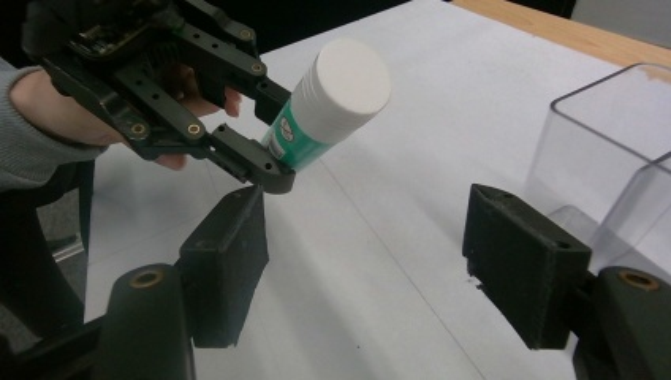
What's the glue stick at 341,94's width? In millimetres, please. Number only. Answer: 25
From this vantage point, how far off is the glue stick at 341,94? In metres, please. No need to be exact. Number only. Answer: 0.10
